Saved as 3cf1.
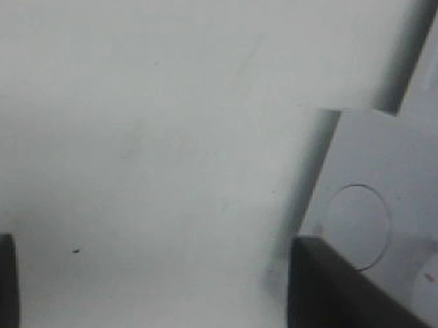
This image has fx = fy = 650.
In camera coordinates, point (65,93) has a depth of 229 millimetres.
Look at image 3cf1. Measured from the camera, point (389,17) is 304 millimetres away.
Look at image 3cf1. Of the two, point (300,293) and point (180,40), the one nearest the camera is point (300,293).
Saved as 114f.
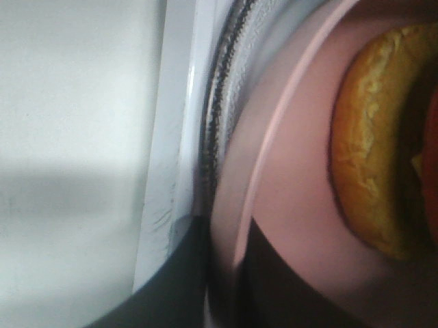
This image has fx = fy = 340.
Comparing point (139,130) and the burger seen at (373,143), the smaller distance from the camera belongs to the burger seen at (373,143).
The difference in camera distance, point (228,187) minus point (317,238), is -49 millimetres.
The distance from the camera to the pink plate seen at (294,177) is 135 millimetres.
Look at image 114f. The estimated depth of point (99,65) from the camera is 140 millimetres.
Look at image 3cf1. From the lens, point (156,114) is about 253 millimetres away.
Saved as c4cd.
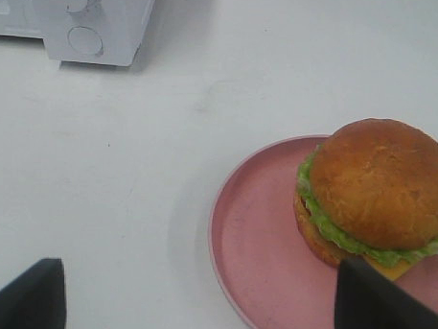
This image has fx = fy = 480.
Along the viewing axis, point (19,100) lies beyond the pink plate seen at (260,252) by 114 millimetres.
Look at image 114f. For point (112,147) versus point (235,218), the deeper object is point (112,147).
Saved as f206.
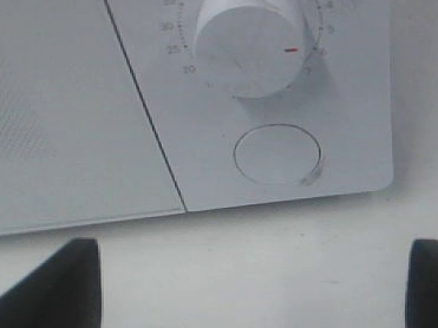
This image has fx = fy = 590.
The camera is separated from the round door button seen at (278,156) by 239 millimetres.
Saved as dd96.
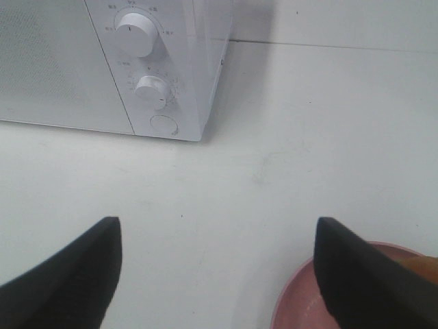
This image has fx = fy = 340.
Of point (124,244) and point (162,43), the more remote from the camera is point (124,244).
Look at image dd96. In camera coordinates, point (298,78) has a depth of 535 millimetres.
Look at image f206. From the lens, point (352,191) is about 252 millimetres away.
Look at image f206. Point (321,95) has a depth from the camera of 217 millimetres.
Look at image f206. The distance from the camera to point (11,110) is 234 millimetres.
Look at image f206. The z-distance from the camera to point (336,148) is 235 millimetres.
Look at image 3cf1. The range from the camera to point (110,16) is 228 millimetres.
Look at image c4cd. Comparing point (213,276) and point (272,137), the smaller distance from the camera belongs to point (213,276).
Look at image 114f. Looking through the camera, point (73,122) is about 136 millimetres away.
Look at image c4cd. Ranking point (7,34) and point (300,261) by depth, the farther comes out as point (7,34).
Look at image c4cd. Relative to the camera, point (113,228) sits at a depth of 399 millimetres.
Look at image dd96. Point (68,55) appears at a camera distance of 368 millimetres.
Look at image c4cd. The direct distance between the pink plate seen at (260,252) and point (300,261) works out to 32 millimetres.
